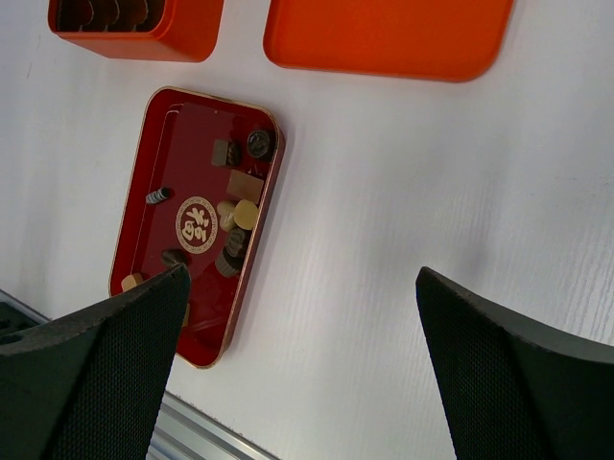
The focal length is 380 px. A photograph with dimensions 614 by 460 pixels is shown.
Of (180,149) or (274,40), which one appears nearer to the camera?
(274,40)

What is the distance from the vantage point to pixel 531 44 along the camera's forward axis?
0.757ft

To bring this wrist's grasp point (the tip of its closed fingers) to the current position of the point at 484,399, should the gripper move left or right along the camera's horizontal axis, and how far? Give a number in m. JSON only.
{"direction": "right", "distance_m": 0.047}

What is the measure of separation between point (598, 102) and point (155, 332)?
0.852 feet

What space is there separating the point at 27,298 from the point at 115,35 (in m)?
0.40

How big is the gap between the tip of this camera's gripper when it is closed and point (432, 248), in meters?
0.14

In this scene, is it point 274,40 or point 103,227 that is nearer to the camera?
point 274,40

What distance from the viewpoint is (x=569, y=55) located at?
222 millimetres

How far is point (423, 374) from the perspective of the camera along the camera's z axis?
0.26 meters

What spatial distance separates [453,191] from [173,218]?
0.27 meters

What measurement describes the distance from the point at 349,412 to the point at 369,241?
13.5cm

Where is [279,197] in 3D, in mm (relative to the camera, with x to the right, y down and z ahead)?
(-24, -27, 321)

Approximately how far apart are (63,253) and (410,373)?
17.68 inches

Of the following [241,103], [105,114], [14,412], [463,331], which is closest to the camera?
[14,412]

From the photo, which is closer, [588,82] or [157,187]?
[588,82]

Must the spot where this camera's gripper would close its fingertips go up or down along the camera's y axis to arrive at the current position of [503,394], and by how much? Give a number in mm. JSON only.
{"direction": "down", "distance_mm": 19}

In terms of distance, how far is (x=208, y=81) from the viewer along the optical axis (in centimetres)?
35.9

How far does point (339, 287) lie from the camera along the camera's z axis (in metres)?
0.29

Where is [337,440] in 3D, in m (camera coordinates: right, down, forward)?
(0.023, 0.168, 0.297)

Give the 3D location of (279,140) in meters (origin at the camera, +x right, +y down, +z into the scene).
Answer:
(-0.023, -0.072, 0.304)

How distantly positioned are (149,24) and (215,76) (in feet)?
0.23

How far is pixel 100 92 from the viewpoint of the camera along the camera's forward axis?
1.446 feet

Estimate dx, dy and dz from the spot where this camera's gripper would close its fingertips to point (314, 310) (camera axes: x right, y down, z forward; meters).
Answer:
(0.007, 0.047, 0.157)

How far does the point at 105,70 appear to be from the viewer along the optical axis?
1.429 feet

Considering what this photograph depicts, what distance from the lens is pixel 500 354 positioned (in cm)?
8.6

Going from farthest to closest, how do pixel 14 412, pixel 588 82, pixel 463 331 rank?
pixel 588 82, pixel 463 331, pixel 14 412

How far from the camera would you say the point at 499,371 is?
0.281 ft
